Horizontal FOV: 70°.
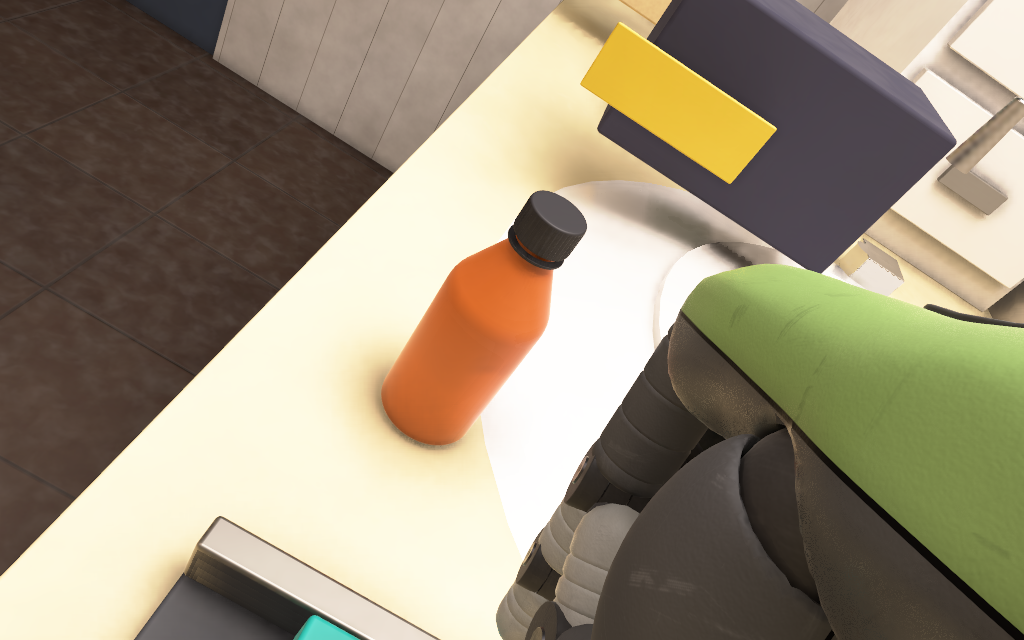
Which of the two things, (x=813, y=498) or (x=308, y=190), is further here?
(x=308, y=190)

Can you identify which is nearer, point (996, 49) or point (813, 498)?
point (813, 498)

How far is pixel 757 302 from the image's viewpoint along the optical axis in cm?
11.0

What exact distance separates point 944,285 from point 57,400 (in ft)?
4.570

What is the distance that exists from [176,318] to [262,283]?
224 mm

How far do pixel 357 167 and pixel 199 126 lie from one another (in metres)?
0.433

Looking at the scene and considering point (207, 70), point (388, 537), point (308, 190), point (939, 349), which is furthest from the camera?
point (207, 70)

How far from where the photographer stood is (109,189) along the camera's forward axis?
1.612m

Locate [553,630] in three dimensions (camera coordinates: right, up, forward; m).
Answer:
(0.008, -0.056, 0.133)

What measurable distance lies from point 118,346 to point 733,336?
1470 millimetres

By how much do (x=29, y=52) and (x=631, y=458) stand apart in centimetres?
213.9

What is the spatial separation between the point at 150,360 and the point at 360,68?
41.80 inches

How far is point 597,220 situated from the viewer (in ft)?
2.007

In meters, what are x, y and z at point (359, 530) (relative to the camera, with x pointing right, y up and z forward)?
(-0.067, -0.093, 0.324)

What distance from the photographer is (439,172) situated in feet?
1.842

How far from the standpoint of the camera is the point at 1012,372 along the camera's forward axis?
0.210 ft

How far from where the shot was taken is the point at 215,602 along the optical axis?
0.863 ft

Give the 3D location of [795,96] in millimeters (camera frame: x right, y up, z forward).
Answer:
(204, 161, 528)

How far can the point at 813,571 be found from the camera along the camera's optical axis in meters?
0.076

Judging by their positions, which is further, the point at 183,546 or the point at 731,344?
the point at 183,546

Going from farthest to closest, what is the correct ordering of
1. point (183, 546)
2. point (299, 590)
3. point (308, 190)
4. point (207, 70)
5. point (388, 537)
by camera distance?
1. point (207, 70)
2. point (308, 190)
3. point (388, 537)
4. point (183, 546)
5. point (299, 590)

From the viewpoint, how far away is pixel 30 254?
1.404m

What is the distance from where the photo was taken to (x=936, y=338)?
0.250ft
